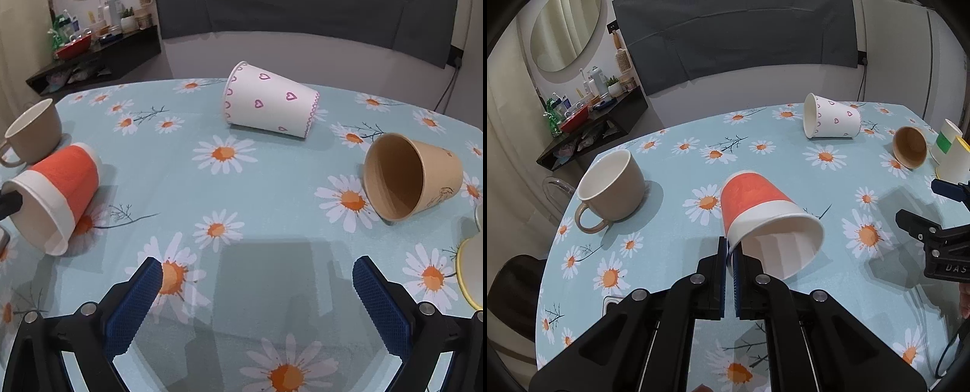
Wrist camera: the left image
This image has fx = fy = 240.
Looking at this photo, would you say the spot at x=136, y=168 is nearer to the camera than the brown cup @ x=414, y=175? Return a boolean.
false

which is nearer, the spot at x=288, y=203 or the spot at x=405, y=83
Going with the spot at x=288, y=203.

which one closer to camera, the spot at x=282, y=220 or the spot at x=372, y=86?
The spot at x=282, y=220, by the look of it.

How far from the camera would you say the spot at x=322, y=349 is?
Looks like 11.5 cm.

Please give distance of the brown cup @ x=414, y=175 from the spot at x=372, y=86.
77.5 cm or so.

